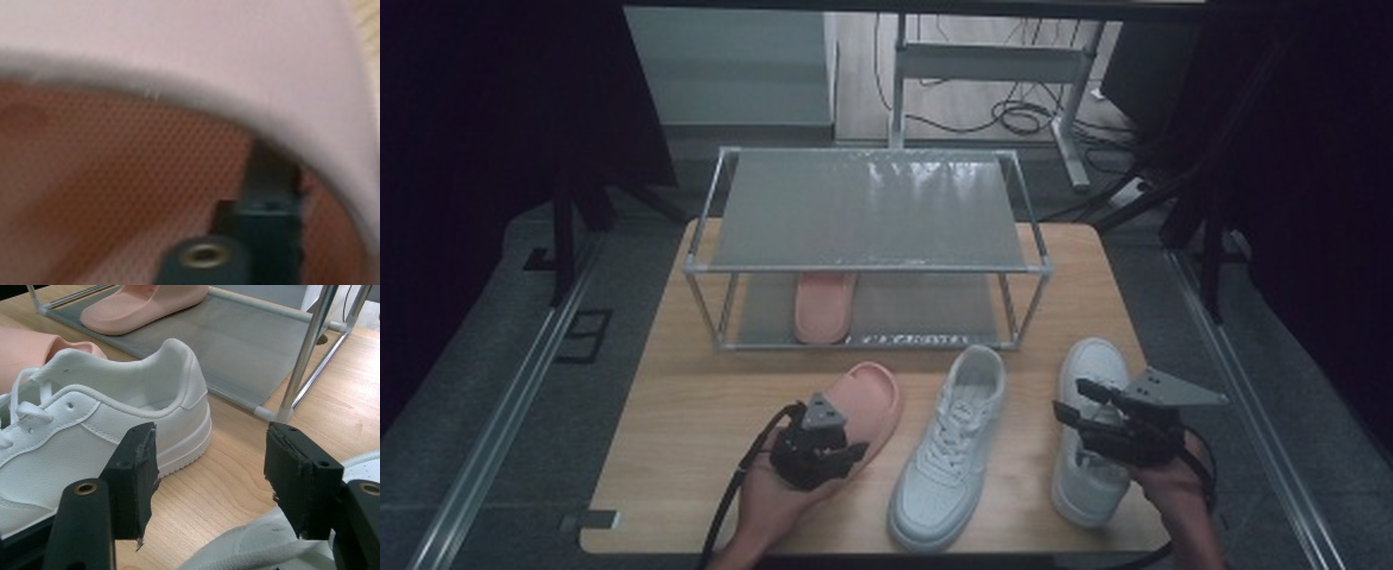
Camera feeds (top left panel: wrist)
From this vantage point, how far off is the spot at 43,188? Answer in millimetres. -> It's roughly 151 mm from the lens.
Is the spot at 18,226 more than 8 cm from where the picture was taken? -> Yes.
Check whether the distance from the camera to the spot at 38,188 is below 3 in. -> No.
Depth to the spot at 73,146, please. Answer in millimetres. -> About 157 mm from the camera.
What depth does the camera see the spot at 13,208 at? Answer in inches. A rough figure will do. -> About 6 in.
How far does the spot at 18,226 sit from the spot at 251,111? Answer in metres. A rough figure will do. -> approx 0.08 m
